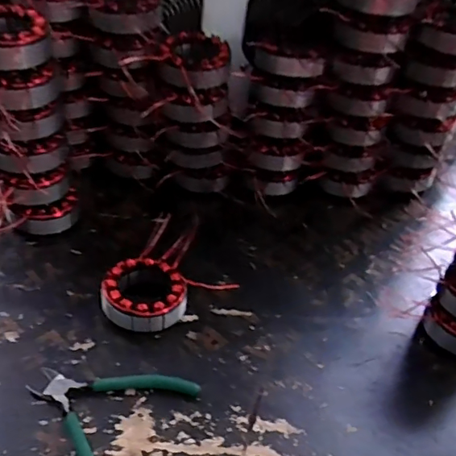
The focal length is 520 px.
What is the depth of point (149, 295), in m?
0.540
